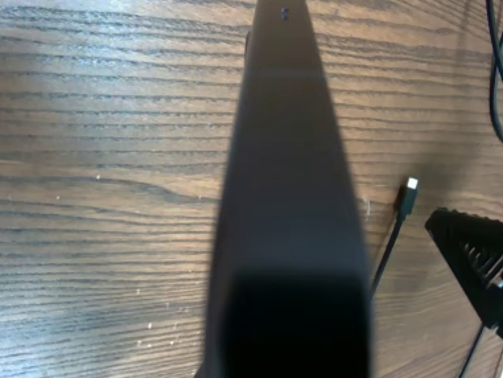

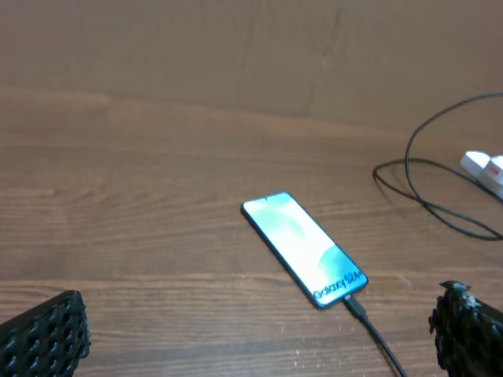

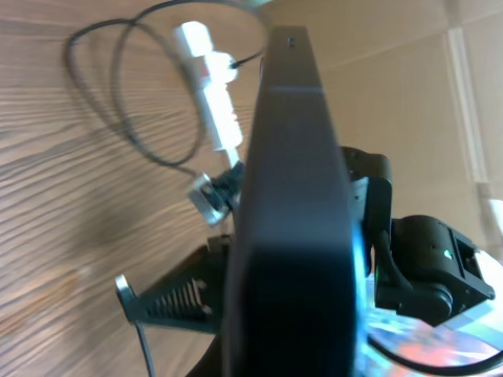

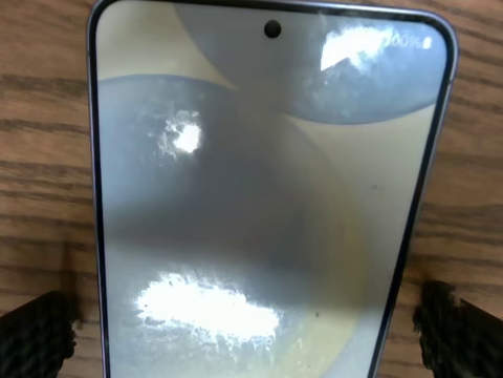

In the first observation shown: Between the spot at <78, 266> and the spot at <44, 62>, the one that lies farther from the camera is the spot at <78, 266>.
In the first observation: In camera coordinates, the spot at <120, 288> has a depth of 21.7 cm.
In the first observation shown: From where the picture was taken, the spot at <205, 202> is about 23.3 cm away.
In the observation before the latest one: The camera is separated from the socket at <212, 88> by 54.7 cm.
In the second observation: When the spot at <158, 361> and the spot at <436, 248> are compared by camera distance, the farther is the spot at <436, 248>.
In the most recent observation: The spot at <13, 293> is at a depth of 9.4 cm.
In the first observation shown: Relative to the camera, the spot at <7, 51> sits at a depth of 16.8 cm.
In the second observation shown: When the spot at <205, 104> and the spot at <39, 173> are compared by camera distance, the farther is the spot at <205, 104>.
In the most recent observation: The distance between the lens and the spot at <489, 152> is 8.6 cm.
